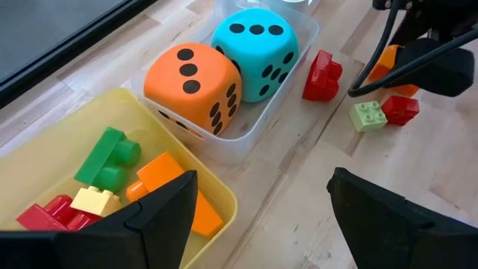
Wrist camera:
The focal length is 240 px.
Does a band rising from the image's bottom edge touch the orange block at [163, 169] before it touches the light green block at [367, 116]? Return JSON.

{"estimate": "yes"}

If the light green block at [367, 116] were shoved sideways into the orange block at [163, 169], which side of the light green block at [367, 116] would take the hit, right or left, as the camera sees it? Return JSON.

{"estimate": "left"}

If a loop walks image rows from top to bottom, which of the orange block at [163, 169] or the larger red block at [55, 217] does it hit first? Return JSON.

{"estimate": "the orange block"}

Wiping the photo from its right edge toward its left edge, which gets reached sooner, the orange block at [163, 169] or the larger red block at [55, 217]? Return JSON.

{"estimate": "the orange block"}

